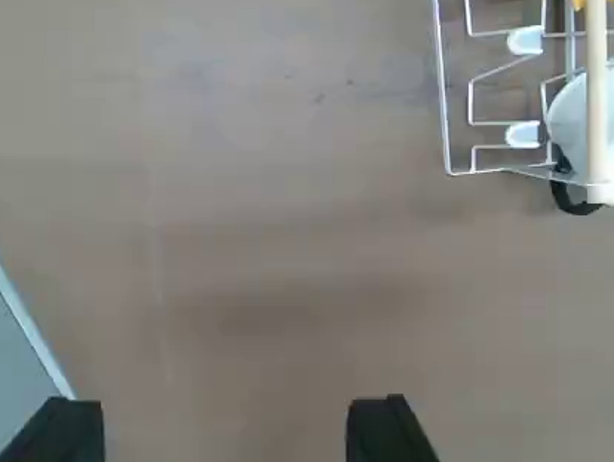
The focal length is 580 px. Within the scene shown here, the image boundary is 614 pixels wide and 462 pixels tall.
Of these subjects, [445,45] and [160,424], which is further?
[160,424]

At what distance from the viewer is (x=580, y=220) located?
0.62 m

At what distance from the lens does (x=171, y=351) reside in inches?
24.36

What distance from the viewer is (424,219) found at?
2.001ft

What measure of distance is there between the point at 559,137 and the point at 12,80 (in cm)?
52.0

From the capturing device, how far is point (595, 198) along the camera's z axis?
45.5 cm

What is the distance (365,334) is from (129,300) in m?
0.26

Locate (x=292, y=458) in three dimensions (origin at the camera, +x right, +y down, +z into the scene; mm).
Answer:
(-17, 259, 654)

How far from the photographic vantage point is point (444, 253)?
0.62 m

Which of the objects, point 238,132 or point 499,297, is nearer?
point 238,132

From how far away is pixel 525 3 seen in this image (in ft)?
1.88

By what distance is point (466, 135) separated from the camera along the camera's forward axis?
0.59 metres

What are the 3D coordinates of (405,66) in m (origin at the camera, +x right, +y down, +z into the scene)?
(0.097, -0.164, 0.578)

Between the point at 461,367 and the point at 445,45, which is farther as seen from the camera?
the point at 461,367

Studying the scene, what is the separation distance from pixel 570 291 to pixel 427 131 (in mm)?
235

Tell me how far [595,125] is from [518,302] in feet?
0.84

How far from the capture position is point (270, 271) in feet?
2.00

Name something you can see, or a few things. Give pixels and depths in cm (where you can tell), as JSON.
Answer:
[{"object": "bare tabletop", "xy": [232, 162], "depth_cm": 58.4}, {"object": "wire rack", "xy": [513, 52]}]
